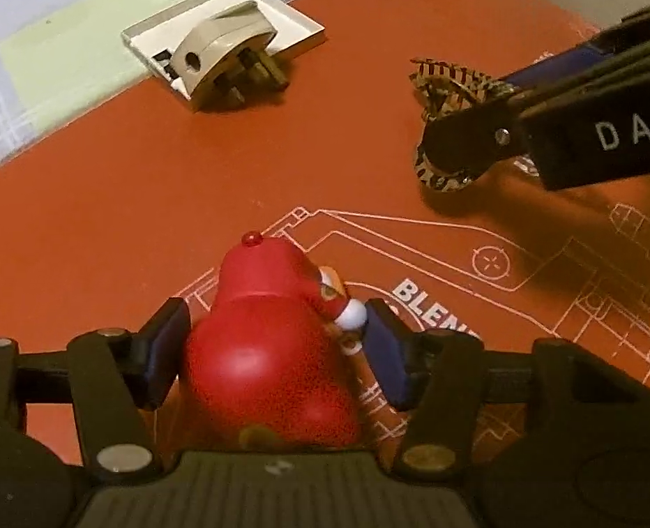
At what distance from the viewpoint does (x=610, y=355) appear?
0.166 metres

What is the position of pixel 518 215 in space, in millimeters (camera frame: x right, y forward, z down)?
(79, 201, -17)

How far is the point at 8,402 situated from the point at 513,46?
0.950 feet

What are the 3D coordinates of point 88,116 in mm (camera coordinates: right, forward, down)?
(-124, 245, -75)

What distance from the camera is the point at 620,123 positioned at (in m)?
0.089

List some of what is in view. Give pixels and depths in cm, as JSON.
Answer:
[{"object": "white tray", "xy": [291, 18], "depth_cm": 27.8}, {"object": "hair clip", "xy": [448, 82], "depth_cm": 16.8}, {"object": "beige plug adapter", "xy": [221, 58], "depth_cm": 21.1}, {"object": "red Motul cardboard", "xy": [125, 186], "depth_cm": 21.8}]

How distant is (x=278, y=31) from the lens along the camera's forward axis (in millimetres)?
273

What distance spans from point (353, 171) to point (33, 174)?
155mm

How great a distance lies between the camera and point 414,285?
0.187 m

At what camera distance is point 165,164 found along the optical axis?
0.736 ft

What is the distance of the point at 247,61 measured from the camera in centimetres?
22.8

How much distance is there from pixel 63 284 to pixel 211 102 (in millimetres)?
117

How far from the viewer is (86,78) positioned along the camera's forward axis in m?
0.263

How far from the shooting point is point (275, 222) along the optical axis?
0.205 meters

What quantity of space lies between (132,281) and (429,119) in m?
0.125

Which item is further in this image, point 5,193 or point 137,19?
point 137,19

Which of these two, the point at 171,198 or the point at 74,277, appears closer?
the point at 74,277

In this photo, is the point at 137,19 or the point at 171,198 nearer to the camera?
the point at 171,198
